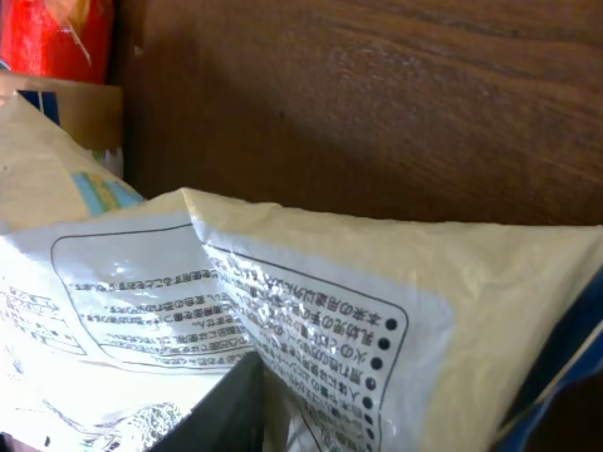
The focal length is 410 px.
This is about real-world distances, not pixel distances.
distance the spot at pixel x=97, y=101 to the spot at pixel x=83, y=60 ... 0.036 m.
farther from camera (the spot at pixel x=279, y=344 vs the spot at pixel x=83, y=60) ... The spot at pixel x=83, y=60.
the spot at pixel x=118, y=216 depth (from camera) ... 0.096 m.
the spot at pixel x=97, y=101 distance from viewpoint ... 0.180 m.
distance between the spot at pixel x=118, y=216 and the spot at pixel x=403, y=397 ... 0.072 m.
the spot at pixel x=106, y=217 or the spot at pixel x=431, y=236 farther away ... The spot at pixel x=106, y=217.
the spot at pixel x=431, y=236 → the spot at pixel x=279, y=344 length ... 0.036 m.
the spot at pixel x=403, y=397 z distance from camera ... 0.067 m.
